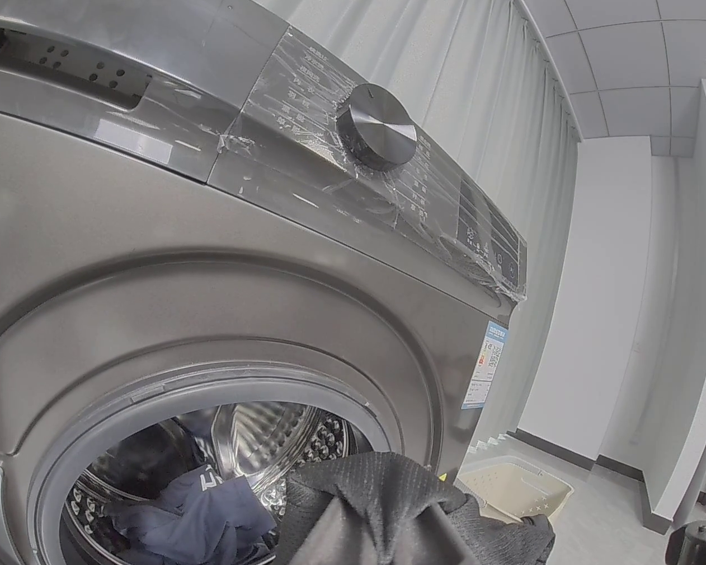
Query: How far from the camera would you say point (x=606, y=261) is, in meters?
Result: 1.777 m
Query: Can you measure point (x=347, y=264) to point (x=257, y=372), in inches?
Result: 3.5 in
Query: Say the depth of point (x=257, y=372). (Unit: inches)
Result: 6.7 in
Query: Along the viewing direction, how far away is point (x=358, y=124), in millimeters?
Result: 163 mm
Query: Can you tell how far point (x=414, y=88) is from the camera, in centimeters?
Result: 95.5 cm
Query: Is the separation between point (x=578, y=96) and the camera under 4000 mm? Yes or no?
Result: yes
